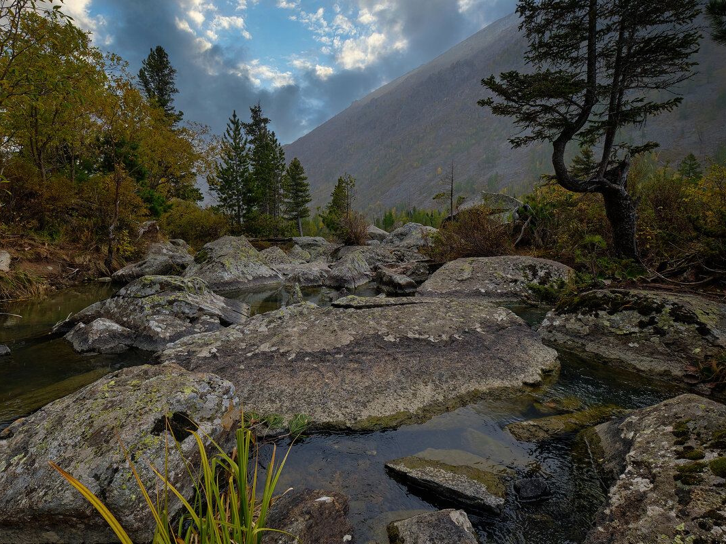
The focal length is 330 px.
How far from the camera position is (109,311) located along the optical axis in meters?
6.51

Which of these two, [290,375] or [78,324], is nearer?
[290,375]

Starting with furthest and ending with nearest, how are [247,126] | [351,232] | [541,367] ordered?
1. [247,126]
2. [351,232]
3. [541,367]

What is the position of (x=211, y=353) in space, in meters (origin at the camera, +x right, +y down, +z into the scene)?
(-2.06, 1.10, 4.37)

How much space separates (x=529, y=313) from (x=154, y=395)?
7.01 metres

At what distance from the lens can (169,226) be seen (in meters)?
23.9

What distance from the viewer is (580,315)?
5.32 metres

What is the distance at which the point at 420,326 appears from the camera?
5.12 metres

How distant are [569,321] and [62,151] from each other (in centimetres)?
2269

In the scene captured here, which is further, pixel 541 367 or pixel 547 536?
pixel 541 367

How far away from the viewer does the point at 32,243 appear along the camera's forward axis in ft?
39.2

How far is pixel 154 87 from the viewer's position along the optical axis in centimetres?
3604

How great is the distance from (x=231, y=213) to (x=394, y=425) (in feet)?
115

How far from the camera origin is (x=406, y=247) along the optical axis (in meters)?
18.8

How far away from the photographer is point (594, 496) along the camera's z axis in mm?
2434

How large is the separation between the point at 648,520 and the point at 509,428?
1.49 m

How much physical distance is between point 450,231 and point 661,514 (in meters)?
12.0

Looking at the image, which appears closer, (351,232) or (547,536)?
(547,536)

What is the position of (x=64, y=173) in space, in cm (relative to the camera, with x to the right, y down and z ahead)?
(-1580, -519, 1671)

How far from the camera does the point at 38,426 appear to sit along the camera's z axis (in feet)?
8.29

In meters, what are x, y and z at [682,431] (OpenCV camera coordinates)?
(2.20, 1.10, 2.34)

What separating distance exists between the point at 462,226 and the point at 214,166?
2383 centimetres

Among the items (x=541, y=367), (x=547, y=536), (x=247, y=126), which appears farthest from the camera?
(x=247, y=126)
